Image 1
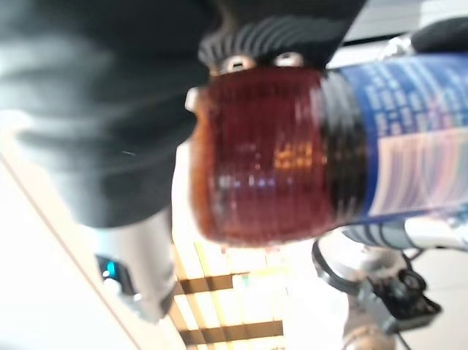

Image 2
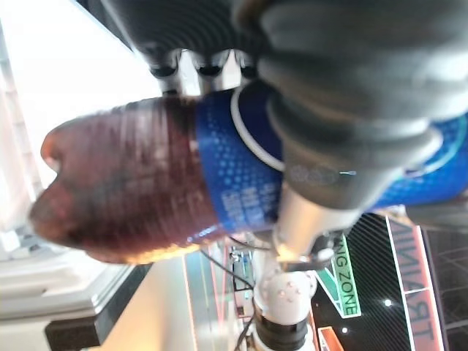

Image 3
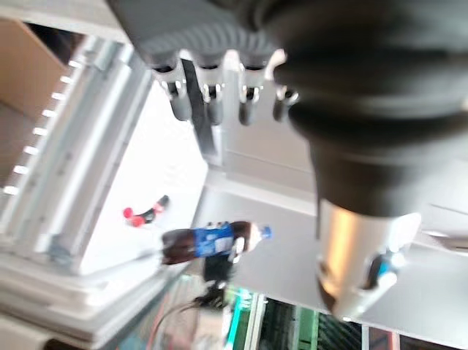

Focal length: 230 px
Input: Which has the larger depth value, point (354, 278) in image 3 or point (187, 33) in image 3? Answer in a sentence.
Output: Comparing point (354, 278) in image 3 with point (187, 33) in image 3, the object at greater depth is point (354, 278) in image 3.
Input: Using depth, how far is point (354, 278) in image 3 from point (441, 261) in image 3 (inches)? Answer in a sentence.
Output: From point (354, 278) in image 3 to point (441, 261) in image 3 it is 46.0 in.
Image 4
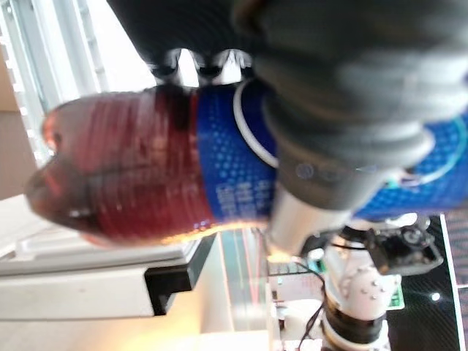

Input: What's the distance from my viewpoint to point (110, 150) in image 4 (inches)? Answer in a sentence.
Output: Seen from the camera, point (110, 150) in image 4 lies at a depth of 3.2 in.
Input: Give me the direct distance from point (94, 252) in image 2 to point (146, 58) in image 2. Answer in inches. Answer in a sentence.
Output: The direct distance between point (94, 252) in image 2 and point (146, 58) in image 2 works out to 2.9 in.
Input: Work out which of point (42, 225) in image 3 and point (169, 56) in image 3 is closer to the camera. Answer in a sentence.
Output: Between point (42, 225) in image 3 and point (169, 56) in image 3, the one that comes first in depth is point (169, 56) in image 3.
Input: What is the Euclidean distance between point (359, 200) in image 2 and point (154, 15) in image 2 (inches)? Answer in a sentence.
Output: Taking depth into account, point (359, 200) in image 2 and point (154, 15) in image 2 are 3.0 in apart.
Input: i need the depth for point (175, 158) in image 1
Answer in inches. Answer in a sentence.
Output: The scene depth at point (175, 158) in image 1 is 2.7 in.
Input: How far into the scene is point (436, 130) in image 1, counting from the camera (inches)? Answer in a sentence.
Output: The distance from the camera to point (436, 130) in image 1 is 2.8 in.
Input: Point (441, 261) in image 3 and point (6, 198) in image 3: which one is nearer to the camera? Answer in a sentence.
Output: Between point (441, 261) in image 3 and point (6, 198) in image 3, the one more in the foreground is point (6, 198) in image 3.
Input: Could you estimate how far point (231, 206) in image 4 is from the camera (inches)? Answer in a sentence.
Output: The camera sees point (231, 206) in image 4 at a depth of 3.4 in.
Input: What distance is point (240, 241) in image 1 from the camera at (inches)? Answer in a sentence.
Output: Measured from the camera, point (240, 241) in image 1 is 3.3 in away.
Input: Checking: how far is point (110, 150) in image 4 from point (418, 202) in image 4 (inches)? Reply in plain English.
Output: Straight-line distance, point (110, 150) in image 4 to point (418, 202) in image 4: 4.7 in.
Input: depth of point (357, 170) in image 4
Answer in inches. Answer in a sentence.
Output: In camera coordinates, point (357, 170) in image 4 has a depth of 2.5 in.
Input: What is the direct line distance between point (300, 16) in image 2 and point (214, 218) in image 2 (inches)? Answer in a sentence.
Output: Going straight from point (300, 16) in image 2 to point (214, 218) in image 2 covers 2.5 in.
